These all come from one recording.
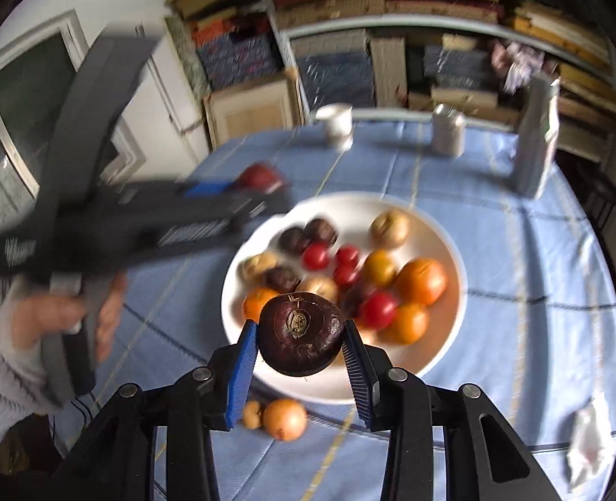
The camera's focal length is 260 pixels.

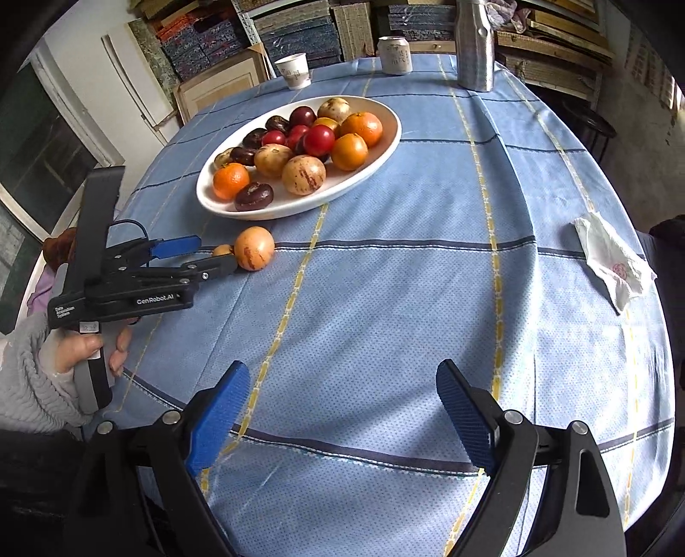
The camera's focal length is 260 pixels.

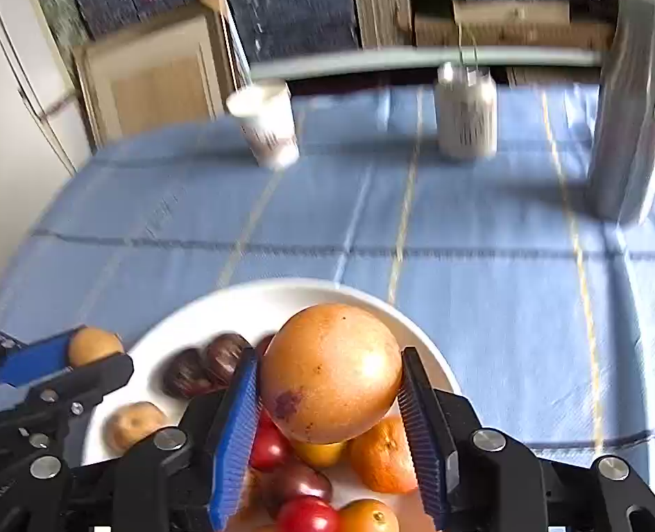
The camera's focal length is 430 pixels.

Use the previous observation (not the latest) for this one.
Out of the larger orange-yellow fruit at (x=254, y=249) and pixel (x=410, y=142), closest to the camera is the larger orange-yellow fruit at (x=254, y=249).
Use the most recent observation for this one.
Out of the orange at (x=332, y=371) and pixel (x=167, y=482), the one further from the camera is the orange at (x=332, y=371).
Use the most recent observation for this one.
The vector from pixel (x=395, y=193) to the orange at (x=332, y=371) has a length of 33.5 cm.
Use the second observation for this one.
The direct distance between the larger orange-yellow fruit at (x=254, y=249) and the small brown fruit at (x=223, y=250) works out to 3.7 cm.
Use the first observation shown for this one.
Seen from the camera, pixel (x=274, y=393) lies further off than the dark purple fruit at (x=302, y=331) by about 10.9 cm.
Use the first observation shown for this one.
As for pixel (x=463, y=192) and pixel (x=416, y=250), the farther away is pixel (x=463, y=192).
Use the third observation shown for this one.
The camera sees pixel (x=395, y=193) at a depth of 41.8 cm.
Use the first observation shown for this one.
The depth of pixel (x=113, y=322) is 11.3 cm.
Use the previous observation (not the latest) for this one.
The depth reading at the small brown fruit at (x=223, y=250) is 22.7 cm.
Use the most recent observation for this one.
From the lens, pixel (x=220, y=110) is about 127.0 cm away.
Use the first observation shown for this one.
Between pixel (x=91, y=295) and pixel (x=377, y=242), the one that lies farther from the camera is pixel (x=377, y=242).
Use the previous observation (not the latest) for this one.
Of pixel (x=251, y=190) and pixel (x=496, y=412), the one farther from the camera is pixel (x=251, y=190).
